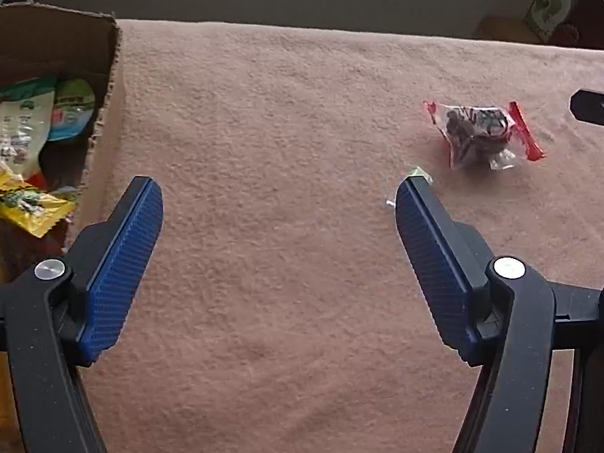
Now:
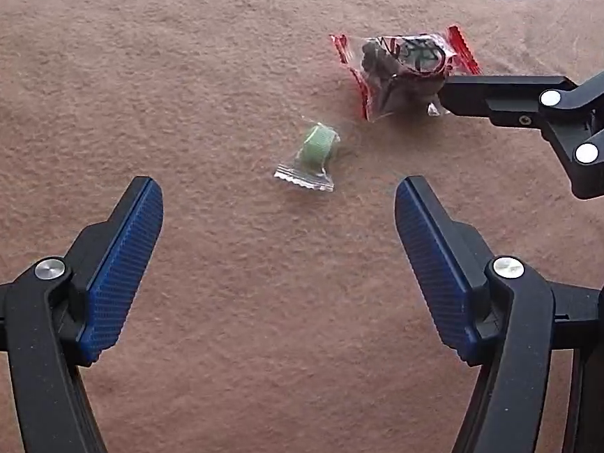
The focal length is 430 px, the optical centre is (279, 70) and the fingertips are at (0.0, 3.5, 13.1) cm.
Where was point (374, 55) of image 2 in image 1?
[457, 120]
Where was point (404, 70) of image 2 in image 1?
[479, 133]
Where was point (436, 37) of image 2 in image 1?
[501, 109]
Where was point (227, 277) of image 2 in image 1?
[350, 274]
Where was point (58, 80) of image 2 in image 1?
[211, 114]
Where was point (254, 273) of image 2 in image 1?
[369, 272]
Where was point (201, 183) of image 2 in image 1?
[331, 204]
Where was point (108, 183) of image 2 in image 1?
[259, 199]
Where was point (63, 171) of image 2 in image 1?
[222, 186]
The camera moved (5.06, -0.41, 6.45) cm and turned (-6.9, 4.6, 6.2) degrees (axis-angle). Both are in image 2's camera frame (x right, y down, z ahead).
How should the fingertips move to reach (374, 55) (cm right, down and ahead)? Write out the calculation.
In image 1: (457, 120)
Lens distortion: too large to triangulate
Estimated depth ~ 21.9 cm
Right of the camera = (x - centre x) * depth / focal length = (374 - 279) * 21.9 / 430 = 4.8 cm
Down from the camera = (y - centre y) * depth / focal length = (55 - 70) * 21.9 / 430 = -0.8 cm
From the fingertips = (right, down, depth) - fingertips = (4.8, -0.8, 21.9) - (0.0, 3.5, 13.1) = (4.8, -4.3, 8.8) cm
Between the fingers? no
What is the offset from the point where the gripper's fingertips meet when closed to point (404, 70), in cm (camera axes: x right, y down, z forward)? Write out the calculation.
In image 1: (479, 133)
Lens distortion: too large to triangulate
Estimated depth ~ 21.0 cm
Right of the camera ~ 6.3 cm
Down from the camera ~ 0.0 cm
From the fingertips = (right, down, depth) - fingertips = (6.3, 0.0, 21.0) - (0.0, 3.5, 13.1) = (6.3, -3.5, 7.9) cm
Between the fingers? no
